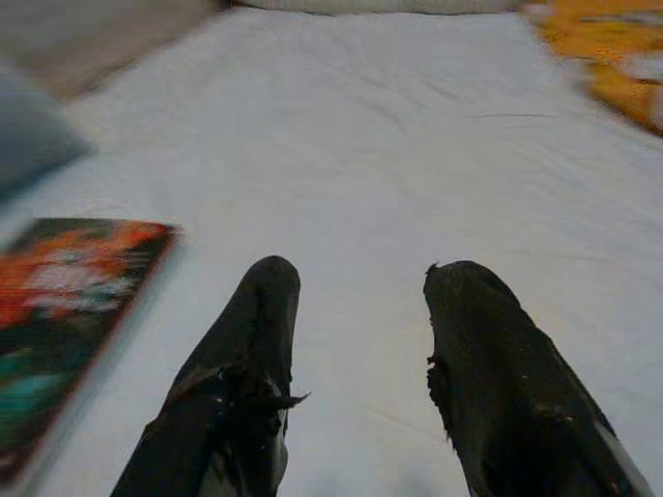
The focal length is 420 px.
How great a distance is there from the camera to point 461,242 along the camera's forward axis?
1.210ft

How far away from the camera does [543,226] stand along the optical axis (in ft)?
1.261

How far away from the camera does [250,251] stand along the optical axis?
1.187 feet

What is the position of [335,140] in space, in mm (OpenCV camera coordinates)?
(5, -123, 506)

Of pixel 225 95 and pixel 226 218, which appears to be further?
pixel 225 95

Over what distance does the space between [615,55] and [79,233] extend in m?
0.796

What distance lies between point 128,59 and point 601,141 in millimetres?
771

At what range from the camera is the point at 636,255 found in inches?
13.95

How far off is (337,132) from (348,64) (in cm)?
23.4

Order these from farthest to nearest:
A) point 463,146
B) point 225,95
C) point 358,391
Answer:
point 225,95
point 463,146
point 358,391

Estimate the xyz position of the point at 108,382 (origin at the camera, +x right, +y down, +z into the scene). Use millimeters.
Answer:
(-144, 90, 272)

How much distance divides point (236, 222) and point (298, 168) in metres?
0.106

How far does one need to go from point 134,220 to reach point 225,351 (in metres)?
0.367

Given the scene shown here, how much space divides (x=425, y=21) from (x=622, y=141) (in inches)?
20.57

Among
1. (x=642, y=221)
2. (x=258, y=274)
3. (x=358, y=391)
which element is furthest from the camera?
(x=642, y=221)

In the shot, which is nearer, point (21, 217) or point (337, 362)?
point (337, 362)

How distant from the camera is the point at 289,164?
0.467m

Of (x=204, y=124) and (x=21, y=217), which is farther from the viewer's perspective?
(x=204, y=124)

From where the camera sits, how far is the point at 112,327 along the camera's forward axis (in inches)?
11.53

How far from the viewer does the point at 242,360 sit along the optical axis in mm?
65

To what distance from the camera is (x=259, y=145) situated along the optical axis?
1.629 ft

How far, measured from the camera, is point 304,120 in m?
0.543

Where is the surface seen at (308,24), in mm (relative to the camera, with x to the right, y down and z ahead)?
(-46, -447, 859)
